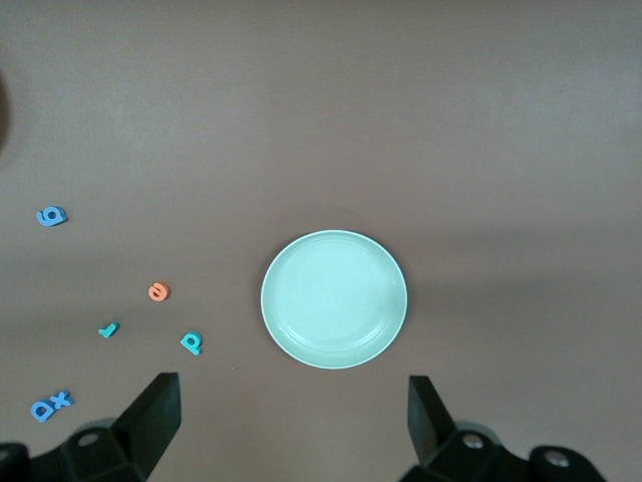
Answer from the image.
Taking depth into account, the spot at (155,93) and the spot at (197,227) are eighteen centimetres apart.
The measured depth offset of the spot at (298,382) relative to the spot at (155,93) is eight centimetres.
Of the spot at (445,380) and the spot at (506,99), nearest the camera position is the spot at (506,99).
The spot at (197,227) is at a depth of fifty-three centimetres.
